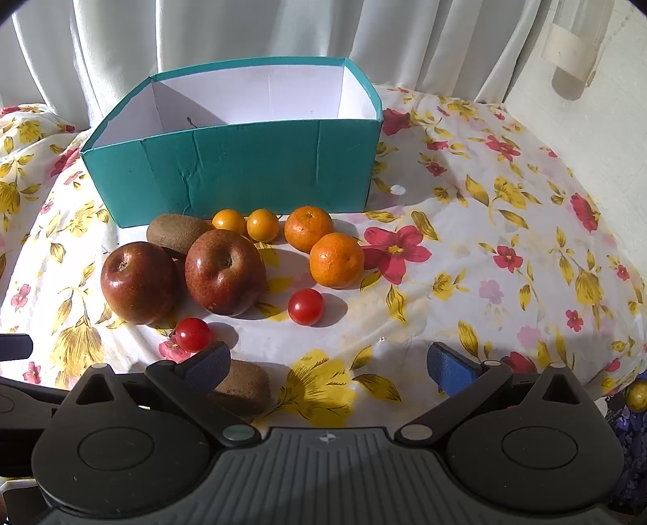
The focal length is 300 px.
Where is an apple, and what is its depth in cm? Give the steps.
Position in the image: (225, 276)
Endpoints: (195, 241), (253, 304)
Span in the image = sqrt((253 - 195)^2 + (304 - 241)^2) = 86 px
True span ≈ 6.6 cm
Distance from the camera = focal length * true span / span in the image = 300 * 6.6 / 86 = 23.0 cm
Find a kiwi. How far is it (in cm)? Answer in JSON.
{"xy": [174, 232], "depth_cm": 24.1}
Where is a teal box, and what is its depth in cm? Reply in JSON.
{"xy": [277, 133], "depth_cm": 22.5}
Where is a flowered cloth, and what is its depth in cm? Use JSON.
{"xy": [493, 256], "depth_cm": 30.2}
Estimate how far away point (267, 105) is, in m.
0.39
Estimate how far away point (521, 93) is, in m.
0.49
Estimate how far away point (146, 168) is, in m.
0.23
